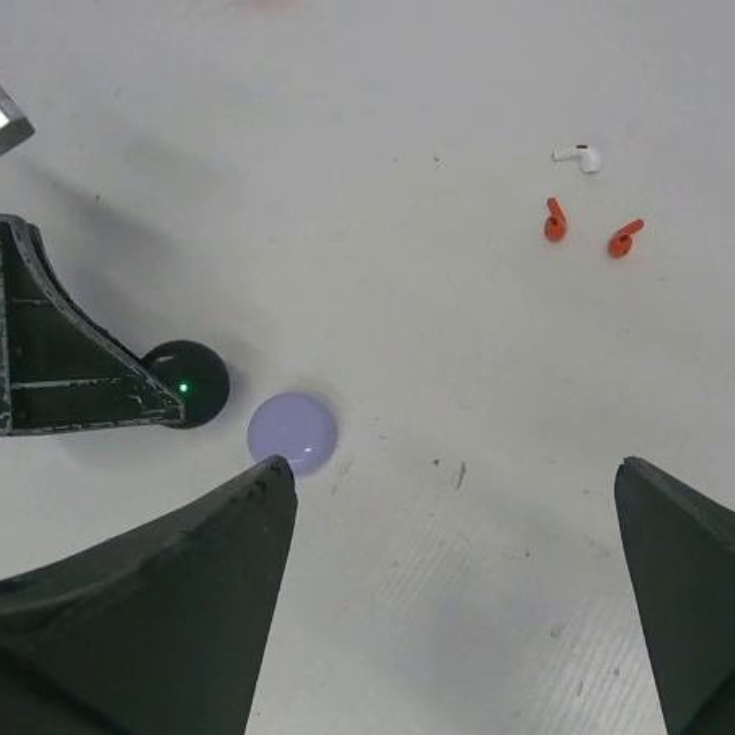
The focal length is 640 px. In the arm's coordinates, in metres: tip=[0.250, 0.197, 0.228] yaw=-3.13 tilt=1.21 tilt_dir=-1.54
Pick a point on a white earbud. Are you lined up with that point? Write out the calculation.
White earbud: pixel (587, 155)
Spot straight below the gripper: (484, 551)
Offset right in the picture: about 0.071 m
Offset up in the picture: about 0.249 m
Picture right, in the arm's axes = (cos(yaw), sin(yaw)) = (cos(-3.13), sin(-3.13)) = (-1.000, -0.012)
Picture up, in the arm's axes = (-sin(yaw), cos(yaw)) = (0.012, -1.000)
Move = offset right * picture right + offset up * picture up = 0.071 * (-1.000, -0.012) + 0.249 * (0.012, -1.000) = (-0.068, -0.250) m
New position = tip + move = (0.250, 0.197) + (-0.068, -0.250) = (0.182, -0.053) m
Length of the move = sqrt((-0.068)^2 + (-0.250)^2) = 0.259 m
Lined up (within 0.02 m)? 0.259 >= 0.02, so no
